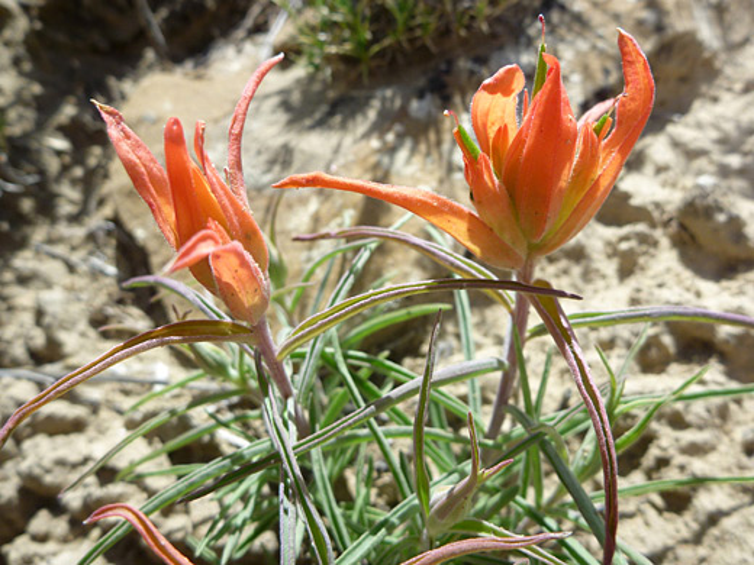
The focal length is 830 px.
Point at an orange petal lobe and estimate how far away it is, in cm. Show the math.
Location: (427, 210)
Edges: (284, 178), (522, 262)
Apparent size = √((522 - 284)² + (262 - 178)²) = 252 px
Real size ≈ 3.4 cm
Distance from the camera = focal length × real size / apparent size = 830 × 3.4 / 252 = 11.2 cm
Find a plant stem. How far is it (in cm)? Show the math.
Location: (511, 354)
Edges: (493, 438), (529, 261)
Apparent size = √((529 - 493)² + (438 - 261)²) = 181 px
Real size ≈ 2.9 cm
Distance from the camera = focal length × real size / apparent size = 830 × 2.9 / 181 = 13.3 cm
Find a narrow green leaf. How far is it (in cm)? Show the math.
Location: (389, 296)
Edges: (282, 345), (574, 296)
Apparent size = √((574 - 282)² + (345 - 296)²) = 296 px
Real size ≈ 4.0 cm
Distance from the camera = focal length × real size / apparent size = 830 × 4.0 / 296 = 11.2 cm
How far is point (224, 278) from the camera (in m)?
0.107
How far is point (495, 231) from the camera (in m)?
0.113
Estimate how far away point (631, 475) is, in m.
0.163
